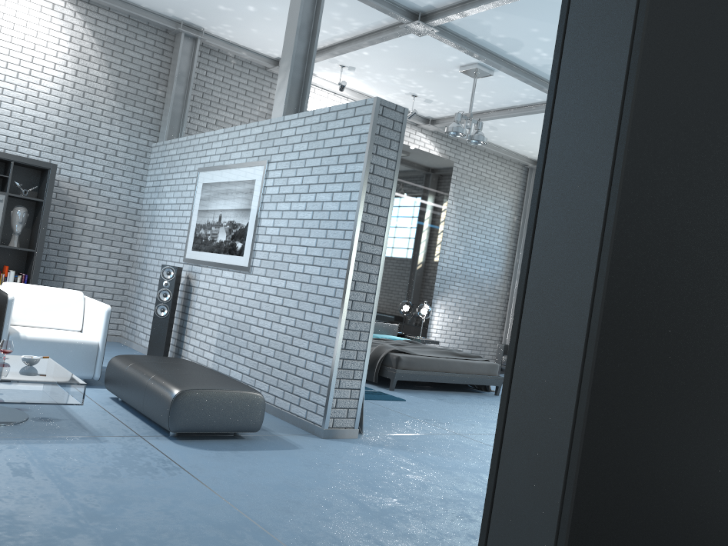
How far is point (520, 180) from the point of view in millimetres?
12758

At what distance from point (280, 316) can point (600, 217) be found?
519cm

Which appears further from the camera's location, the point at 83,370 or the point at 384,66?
the point at 384,66

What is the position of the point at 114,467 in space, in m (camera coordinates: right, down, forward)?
(-1.28, 0.99, 3.49)

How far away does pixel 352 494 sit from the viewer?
144 inches

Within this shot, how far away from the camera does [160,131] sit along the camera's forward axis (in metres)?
8.46

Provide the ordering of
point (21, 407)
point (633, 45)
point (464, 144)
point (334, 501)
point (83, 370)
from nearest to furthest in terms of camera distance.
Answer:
point (633, 45)
point (334, 501)
point (21, 407)
point (83, 370)
point (464, 144)

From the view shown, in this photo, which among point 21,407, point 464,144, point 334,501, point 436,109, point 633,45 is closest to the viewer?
point 633,45

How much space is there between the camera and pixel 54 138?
7.84 metres

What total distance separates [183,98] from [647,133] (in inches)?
340

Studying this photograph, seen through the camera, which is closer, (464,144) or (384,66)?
(384,66)

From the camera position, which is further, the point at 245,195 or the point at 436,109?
the point at 436,109

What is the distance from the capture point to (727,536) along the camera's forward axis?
59 cm

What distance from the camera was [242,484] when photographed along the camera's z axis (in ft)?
11.6

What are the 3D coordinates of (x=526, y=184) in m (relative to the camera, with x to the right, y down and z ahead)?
(3.05, -1.65, 12.75)

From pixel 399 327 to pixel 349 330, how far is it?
20.0 feet

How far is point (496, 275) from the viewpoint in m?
12.6

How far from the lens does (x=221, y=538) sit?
2776 millimetres

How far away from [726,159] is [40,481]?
10.8 feet

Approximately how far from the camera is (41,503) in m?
2.86

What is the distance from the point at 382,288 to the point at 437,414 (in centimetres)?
414

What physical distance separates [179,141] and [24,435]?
4698mm

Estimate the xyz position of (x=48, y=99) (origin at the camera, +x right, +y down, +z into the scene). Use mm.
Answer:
(-3576, -1961, 7767)
